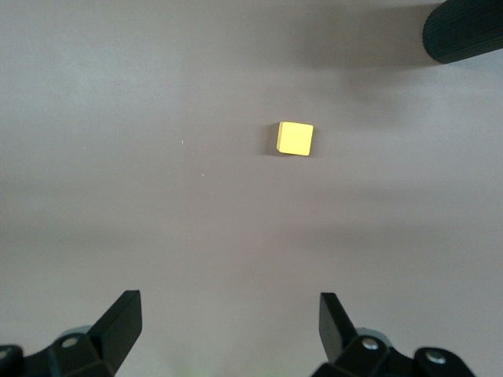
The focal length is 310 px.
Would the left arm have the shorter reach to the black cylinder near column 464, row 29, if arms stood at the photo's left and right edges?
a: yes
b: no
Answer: b: no
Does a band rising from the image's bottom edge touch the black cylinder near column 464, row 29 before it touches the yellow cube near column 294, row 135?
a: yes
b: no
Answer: b: no
